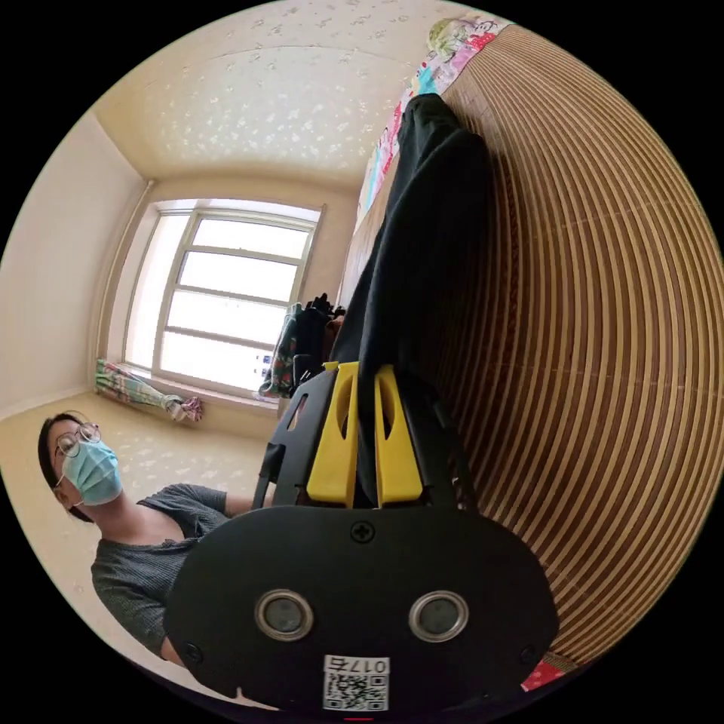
Input: Please tell me the depth of the spot at pixel (260, 280) as seen from the camera. Report lengths in meters.
Output: 1.70 metres.
Input: Along the viewing direction, how far away is the spot at pixel (321, 341) (meters)?
Output: 0.68 metres.
Input: Depth to the spot at pixel (217, 406), please. Report lengths in meters.
Output: 1.63 metres.
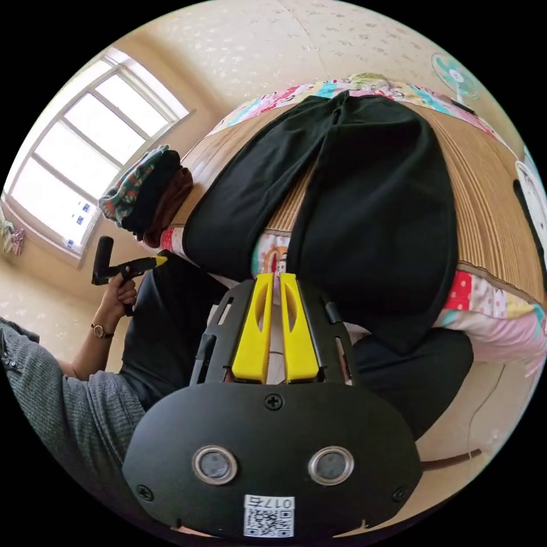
Input: Please tell me the depth of the spot at pixel (180, 293) as seen from the camera. Report lengths in meters.
Output: 0.47 metres.
Input: Along the viewing direction, how far away is the spot at pixel (146, 303) (meters)?
Output: 0.42 metres.
Input: Depth to the spot at pixel (148, 223), please. Report lengths in meters.
Output: 0.48 metres.
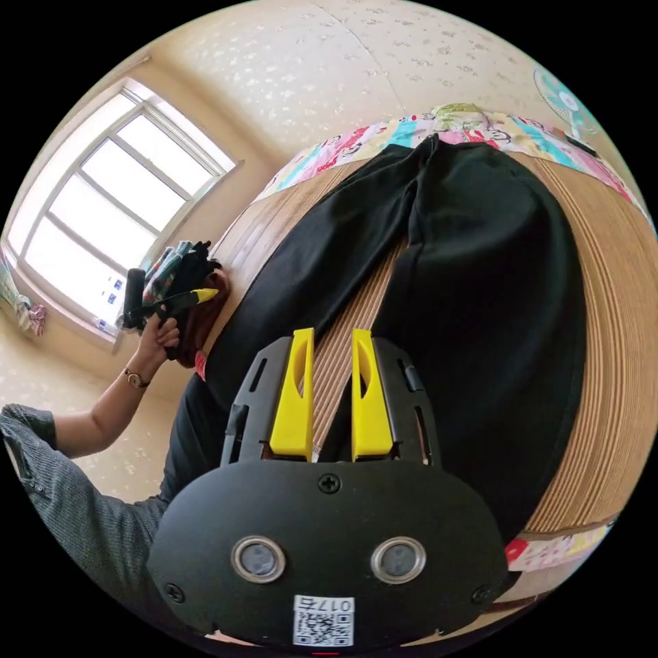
Input: Please tell me the depth of the spot at pixel (255, 186) as seen from the camera. Report lengths in meters.
Output: 1.36 metres.
Input: Along the viewing direction, how far away is the spot at pixel (188, 317) (meters)?
Output: 0.50 metres.
Input: Depth to the spot at pixel (188, 319), please. Report lengths in meters.
Output: 0.51 metres.
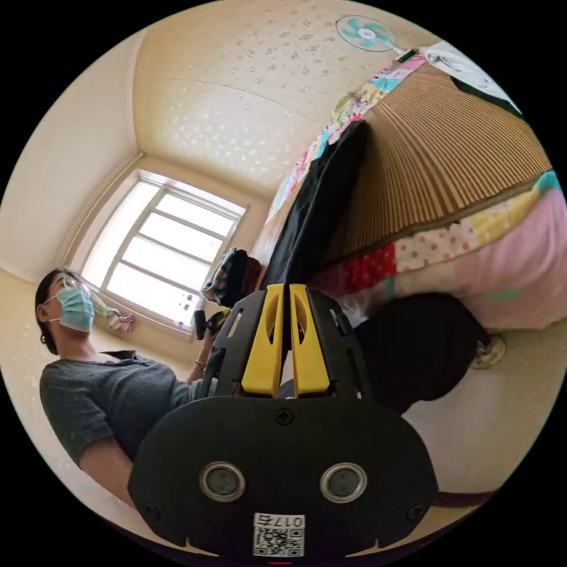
Input: Please tell me the depth of the spot at pixel (239, 230) as seen from the camera. Report lengths in meters.
Output: 2.10 metres.
Input: Along the viewing direction, how far away is the spot at pixel (205, 303) (meters)?
Output: 1.85 metres.
Input: Depth to the spot at pixel (189, 229), please. Report lengths in meters.
Output: 1.98 metres.
